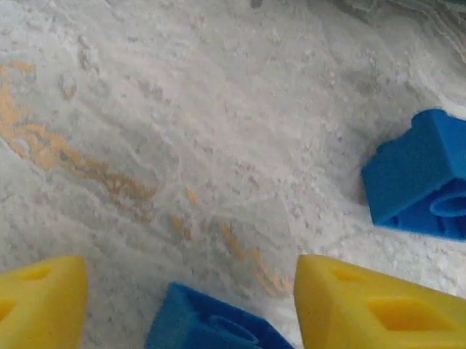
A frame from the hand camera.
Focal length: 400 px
The gripper is lined up with the blue studded plastic brick located at (435, 182) once it moves 6.0 centimeters right and 1.8 centimeters up.
The along-axis distance from the fingertips to the blue studded plastic brick located at (435, 182) works out to 1.3 centimeters.
